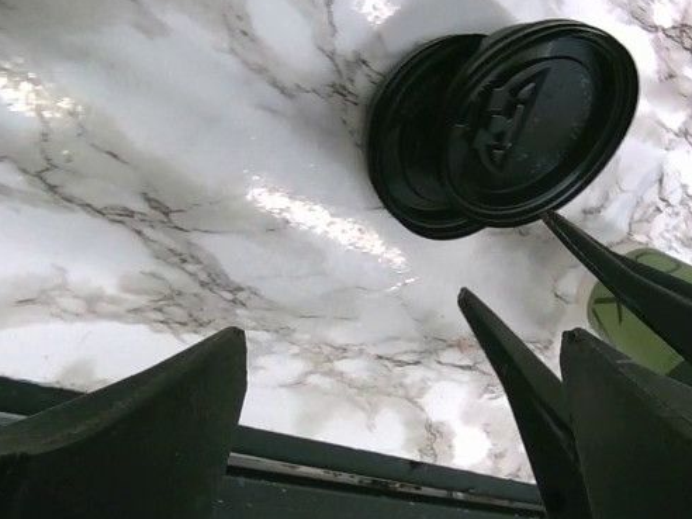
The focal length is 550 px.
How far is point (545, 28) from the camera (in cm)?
20.4
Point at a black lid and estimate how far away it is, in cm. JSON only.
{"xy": [540, 107], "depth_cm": 23.2}
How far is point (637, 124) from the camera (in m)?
0.312
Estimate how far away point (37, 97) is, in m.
0.197
